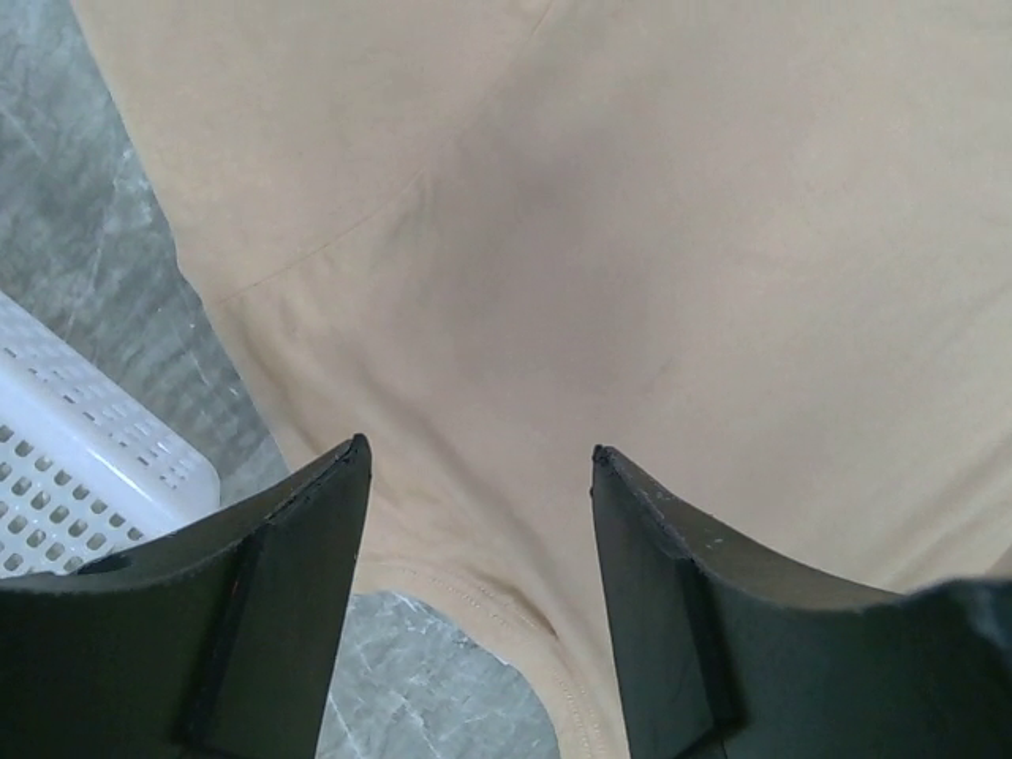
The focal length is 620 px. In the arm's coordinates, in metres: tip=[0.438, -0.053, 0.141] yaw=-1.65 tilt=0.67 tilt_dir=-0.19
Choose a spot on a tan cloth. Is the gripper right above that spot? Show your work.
Tan cloth: pixel (494, 236)
Where the gripper would land: (469, 362)
Error right in the image ≈ 0.011 m
Error up in the image ≈ 0.054 m
Image right, in the arm's axes = (cos(yaw), sin(yaw)) = (cos(-1.65), sin(-1.65)) = (-0.079, -0.997)
Image up, in the arm's axes = (-sin(yaw), cos(yaw)) = (0.997, -0.079)
Move = error right × image right + error up × image up = 0.011 × (-0.079, -0.997) + 0.054 × (0.997, -0.079) = (0.053, -0.015) m
New position = tip + move = (0.438, -0.053) + (0.053, -0.015) = (0.491, -0.068) m
Distance to move = √(0.053² + (-0.015)²) = 0.055 m
Lined up (within 0.02 m)? 0.055 ≥ 0.02, so no
